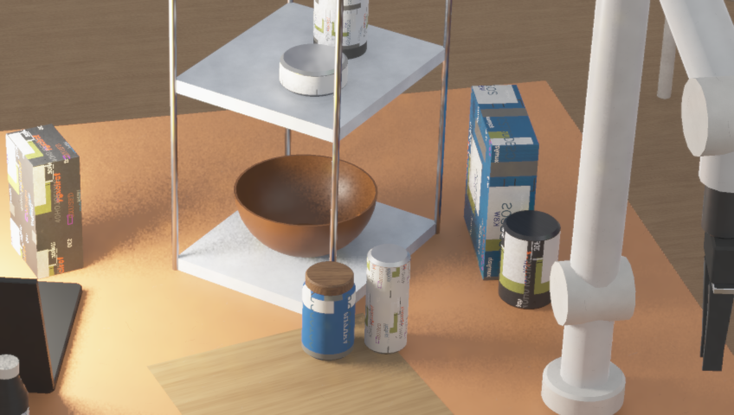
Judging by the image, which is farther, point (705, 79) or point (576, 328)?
point (576, 328)

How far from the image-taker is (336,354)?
296.3cm

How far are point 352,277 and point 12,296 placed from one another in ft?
1.418

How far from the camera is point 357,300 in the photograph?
3.089m

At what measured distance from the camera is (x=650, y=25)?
5.218m

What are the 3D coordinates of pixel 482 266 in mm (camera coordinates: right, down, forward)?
(151, 78, 3145)

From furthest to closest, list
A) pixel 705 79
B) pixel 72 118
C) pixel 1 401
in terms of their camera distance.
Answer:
1. pixel 72 118
2. pixel 1 401
3. pixel 705 79

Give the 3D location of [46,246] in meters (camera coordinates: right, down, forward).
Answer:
(-0.413, 0.051, 3.096)

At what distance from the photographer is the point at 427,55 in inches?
121.32

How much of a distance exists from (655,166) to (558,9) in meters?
0.703

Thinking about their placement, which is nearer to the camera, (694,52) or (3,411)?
(694,52)

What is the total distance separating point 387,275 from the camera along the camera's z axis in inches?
115.18

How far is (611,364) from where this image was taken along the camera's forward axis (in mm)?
2923

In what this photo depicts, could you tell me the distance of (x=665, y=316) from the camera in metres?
3.085

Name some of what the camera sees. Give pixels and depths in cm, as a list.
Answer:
- can (528, 258): 304.5 cm
- box (45, 201): 306.2 cm

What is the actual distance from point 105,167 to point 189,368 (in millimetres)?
516

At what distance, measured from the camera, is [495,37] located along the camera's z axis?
202.51 inches

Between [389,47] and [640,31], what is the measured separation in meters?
0.542
